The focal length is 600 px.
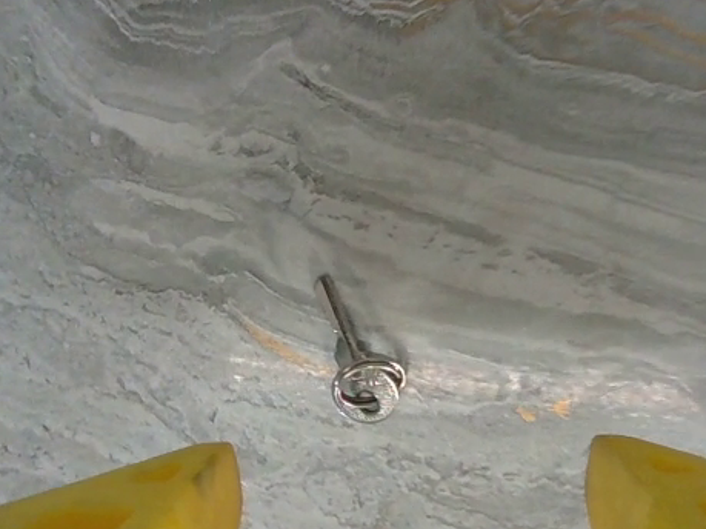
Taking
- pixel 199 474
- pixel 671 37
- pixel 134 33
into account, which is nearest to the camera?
pixel 199 474

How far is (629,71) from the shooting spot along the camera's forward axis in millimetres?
106

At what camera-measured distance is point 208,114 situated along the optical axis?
12.7 centimetres

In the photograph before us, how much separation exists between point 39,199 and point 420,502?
11.1cm

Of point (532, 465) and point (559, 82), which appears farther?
point (532, 465)

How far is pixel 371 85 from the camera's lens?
0.118 metres

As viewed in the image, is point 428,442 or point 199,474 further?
point 428,442

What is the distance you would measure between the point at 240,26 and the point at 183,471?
0.274 feet

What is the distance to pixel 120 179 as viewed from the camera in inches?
5.31

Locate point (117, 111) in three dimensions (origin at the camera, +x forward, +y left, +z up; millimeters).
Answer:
(131, 50, 33)

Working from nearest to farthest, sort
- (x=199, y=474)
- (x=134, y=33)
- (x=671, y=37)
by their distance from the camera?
(x=199, y=474), (x=671, y=37), (x=134, y=33)

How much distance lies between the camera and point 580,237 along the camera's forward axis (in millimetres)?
117

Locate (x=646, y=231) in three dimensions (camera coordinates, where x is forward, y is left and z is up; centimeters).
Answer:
(11.3, -5.8, 0.6)

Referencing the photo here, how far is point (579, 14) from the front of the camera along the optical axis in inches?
4.16

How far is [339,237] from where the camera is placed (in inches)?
5.03

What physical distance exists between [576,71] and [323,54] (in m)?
0.049

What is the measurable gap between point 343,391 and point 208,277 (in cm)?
3.9

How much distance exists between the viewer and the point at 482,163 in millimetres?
117

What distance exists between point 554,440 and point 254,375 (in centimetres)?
6.9

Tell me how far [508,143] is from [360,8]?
39 millimetres

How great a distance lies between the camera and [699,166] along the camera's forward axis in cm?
10.8

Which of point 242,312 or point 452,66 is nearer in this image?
point 452,66

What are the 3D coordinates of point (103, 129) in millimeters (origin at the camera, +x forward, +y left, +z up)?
(133, 53, 29)
